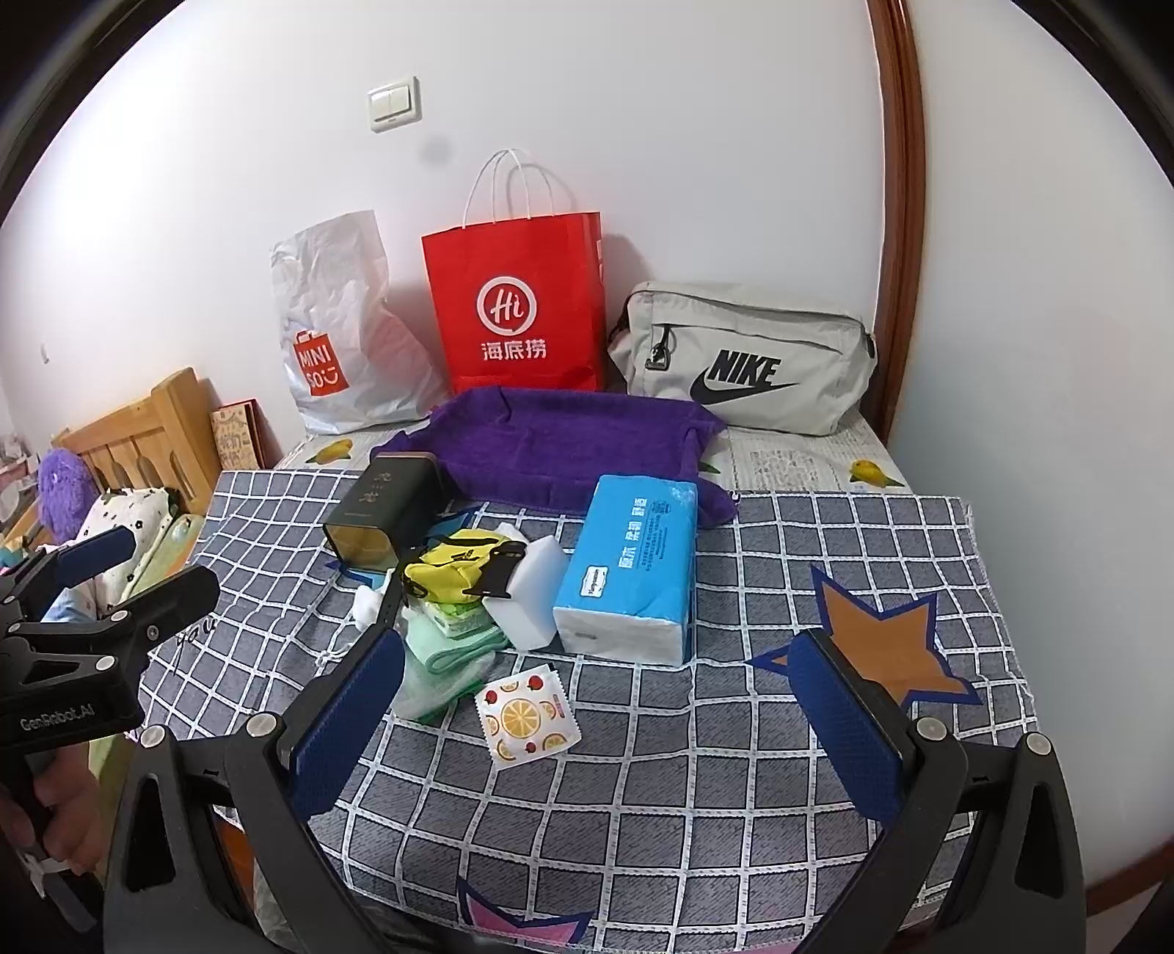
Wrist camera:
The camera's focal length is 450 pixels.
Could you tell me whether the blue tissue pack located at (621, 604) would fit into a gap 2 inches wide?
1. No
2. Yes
1
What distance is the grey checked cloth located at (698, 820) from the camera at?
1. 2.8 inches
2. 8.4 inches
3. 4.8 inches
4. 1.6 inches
2
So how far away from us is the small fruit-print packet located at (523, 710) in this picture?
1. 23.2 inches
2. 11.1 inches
2
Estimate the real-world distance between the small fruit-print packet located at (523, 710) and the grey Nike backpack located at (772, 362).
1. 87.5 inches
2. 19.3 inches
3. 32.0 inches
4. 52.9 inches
2
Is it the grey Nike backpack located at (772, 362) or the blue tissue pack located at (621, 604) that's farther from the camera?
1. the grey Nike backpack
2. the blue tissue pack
1
